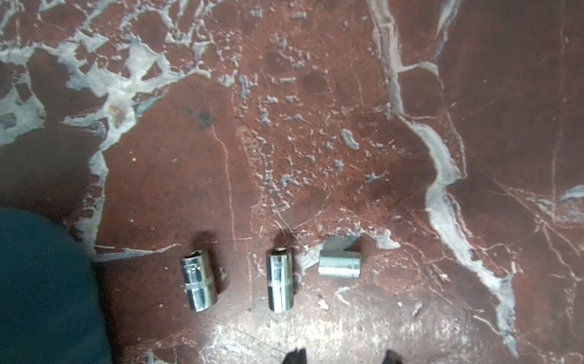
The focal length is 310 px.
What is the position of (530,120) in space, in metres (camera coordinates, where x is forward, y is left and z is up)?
(0.118, -0.100, 0.024)

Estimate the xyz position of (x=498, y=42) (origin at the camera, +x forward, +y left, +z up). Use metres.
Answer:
(0.117, -0.085, 0.053)

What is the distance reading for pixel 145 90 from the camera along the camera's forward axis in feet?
0.52

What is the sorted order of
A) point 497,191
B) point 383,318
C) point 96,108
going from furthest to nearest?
point 96,108, point 383,318, point 497,191

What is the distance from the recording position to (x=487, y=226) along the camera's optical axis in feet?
0.42

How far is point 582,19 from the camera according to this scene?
0.354ft

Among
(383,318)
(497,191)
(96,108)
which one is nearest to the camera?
(497,191)

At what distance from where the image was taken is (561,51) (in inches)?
4.38

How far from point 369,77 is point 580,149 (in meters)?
0.09

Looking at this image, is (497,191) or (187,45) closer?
(497,191)

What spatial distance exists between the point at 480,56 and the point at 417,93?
2.8 centimetres

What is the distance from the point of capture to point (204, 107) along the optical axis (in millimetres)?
153

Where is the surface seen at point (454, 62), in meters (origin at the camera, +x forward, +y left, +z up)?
(0.122, -0.069, 0.047)

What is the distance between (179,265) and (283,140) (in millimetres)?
81

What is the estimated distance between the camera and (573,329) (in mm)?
124

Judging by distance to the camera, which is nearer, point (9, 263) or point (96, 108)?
point (9, 263)

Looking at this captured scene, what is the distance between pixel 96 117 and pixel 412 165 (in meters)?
0.15

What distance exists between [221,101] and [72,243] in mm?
99

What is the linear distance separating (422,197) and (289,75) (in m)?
0.08

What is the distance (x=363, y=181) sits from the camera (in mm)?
139

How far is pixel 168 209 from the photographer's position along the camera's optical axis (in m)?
0.17

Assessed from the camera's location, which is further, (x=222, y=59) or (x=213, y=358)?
(x=213, y=358)

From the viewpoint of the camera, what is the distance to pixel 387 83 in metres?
0.13
